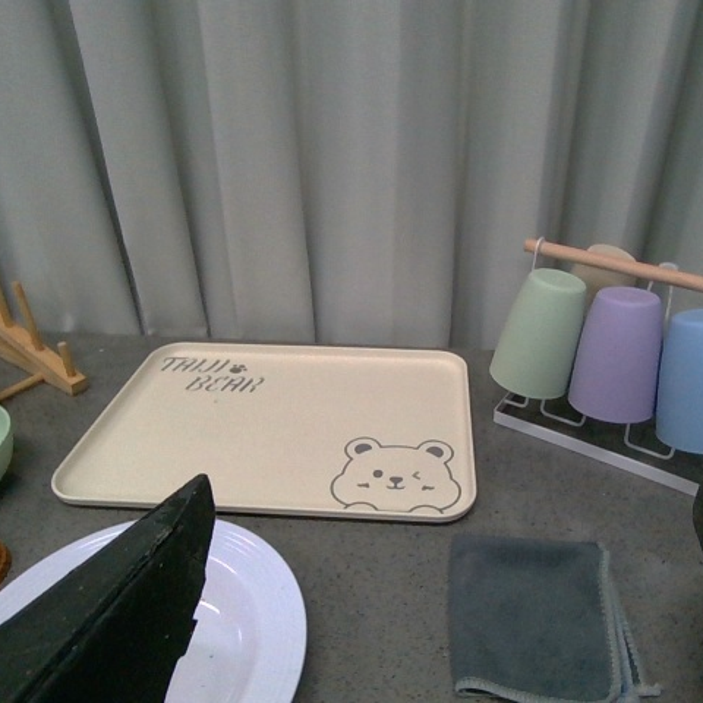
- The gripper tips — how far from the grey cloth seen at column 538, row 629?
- 35.3 cm
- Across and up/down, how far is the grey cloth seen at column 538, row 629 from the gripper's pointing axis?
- 9.0 cm to the right; 29.2 cm down
